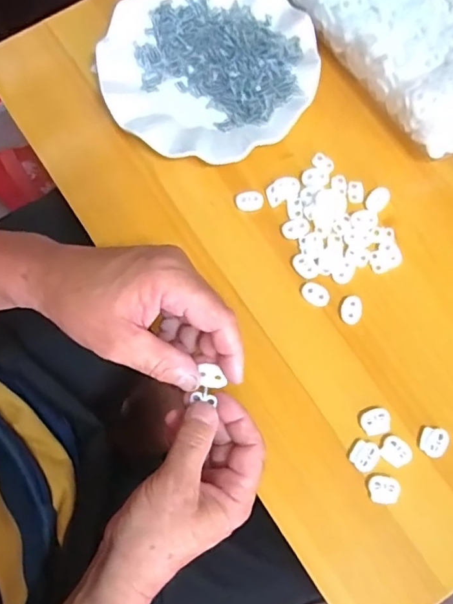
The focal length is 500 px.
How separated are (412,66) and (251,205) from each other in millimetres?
164

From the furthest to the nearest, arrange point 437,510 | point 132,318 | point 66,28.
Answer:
point 66,28
point 437,510
point 132,318

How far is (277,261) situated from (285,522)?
20.8 centimetres

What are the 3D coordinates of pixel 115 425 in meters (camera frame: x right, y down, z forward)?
(-0.102, 0.116, 0.451)

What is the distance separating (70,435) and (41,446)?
0.086 ft

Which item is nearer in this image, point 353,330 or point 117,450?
point 353,330

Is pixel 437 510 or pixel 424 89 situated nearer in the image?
pixel 437 510

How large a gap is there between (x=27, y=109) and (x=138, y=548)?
1.249ft

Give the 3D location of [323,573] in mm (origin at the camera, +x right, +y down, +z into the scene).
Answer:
(70, 197, 335)

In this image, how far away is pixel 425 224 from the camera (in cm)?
44.1

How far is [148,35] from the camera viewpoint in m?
0.489

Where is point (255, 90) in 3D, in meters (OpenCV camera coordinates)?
(0.025, -0.173, 0.463)

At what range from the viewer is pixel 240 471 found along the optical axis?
0.314 meters

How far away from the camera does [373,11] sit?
18.00 inches

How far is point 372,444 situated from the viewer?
36.4cm

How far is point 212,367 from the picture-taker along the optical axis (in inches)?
12.85

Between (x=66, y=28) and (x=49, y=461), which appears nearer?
(x=49, y=461)

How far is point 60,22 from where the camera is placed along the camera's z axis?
0.510 m

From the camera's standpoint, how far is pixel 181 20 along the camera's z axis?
0.498m

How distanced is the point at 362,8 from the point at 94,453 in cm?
43.9

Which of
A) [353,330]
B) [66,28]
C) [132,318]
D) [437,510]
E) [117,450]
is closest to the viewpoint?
[132,318]

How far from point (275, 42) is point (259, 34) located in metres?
0.019

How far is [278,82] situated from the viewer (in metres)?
0.465
